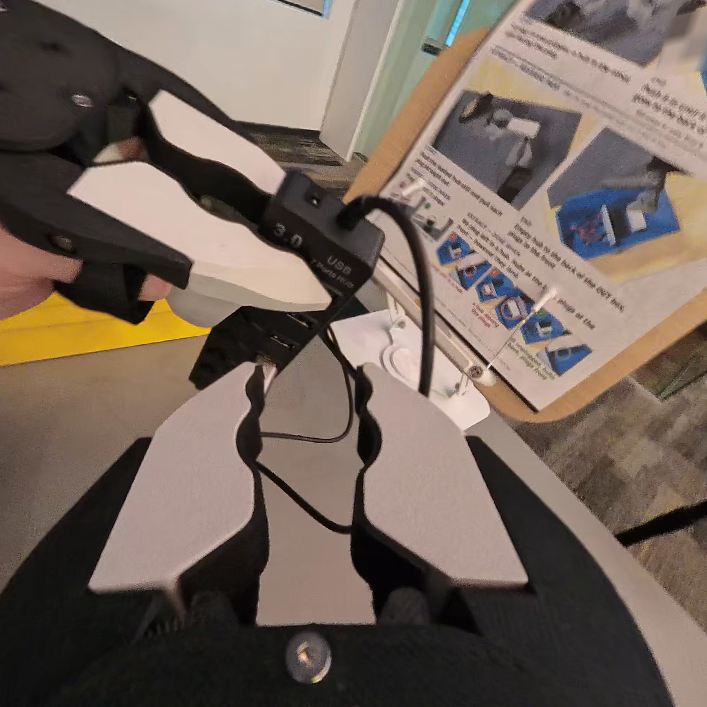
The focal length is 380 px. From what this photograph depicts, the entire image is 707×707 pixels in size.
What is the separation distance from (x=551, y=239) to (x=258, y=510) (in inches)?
14.53

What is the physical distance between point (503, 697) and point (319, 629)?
0.93 inches

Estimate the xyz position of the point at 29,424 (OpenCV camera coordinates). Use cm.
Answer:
(-29.0, 6.4, 30.7)

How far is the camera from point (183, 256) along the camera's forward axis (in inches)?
4.81

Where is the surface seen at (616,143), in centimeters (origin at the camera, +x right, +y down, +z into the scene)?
(20.2, -16.2, 34.4)

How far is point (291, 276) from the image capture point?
0.145 meters

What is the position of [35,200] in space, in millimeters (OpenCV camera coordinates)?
(-92, -43, 105)

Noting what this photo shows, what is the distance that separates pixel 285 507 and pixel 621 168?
0.399m

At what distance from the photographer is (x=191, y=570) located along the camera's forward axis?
59mm

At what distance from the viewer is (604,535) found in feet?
1.601

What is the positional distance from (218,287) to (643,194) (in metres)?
0.346

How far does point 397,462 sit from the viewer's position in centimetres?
8.6

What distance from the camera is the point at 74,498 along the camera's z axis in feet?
0.927

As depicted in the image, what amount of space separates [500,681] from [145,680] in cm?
4.4

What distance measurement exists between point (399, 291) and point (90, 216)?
1.088 feet

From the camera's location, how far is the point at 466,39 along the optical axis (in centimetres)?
41.5

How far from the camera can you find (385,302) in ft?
2.184

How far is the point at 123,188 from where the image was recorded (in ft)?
0.397
